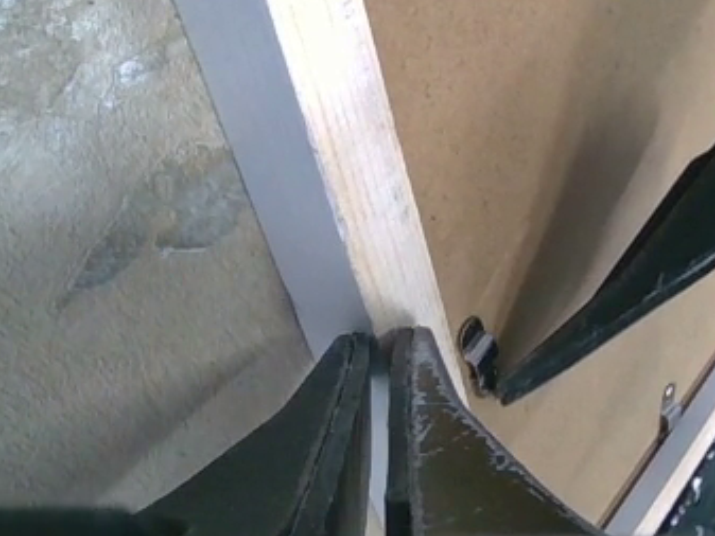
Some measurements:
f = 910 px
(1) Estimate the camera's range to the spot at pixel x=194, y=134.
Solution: 13.1 cm
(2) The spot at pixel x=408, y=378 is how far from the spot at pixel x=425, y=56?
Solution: 6.1 cm
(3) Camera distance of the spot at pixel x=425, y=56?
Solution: 15.3 cm
